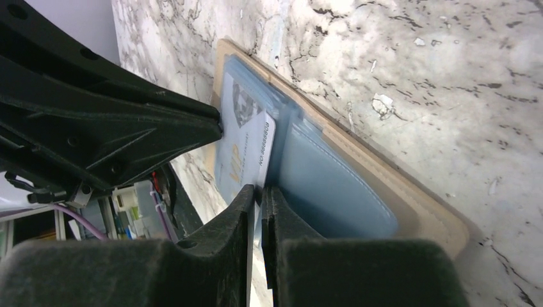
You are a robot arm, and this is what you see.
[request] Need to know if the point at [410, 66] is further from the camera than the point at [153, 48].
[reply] no
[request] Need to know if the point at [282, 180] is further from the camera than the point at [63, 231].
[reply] no
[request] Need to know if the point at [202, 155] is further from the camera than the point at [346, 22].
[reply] yes
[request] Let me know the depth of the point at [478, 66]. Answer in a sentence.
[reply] The point at [478, 66] lies at roughly 6.7 centimetres from the camera.
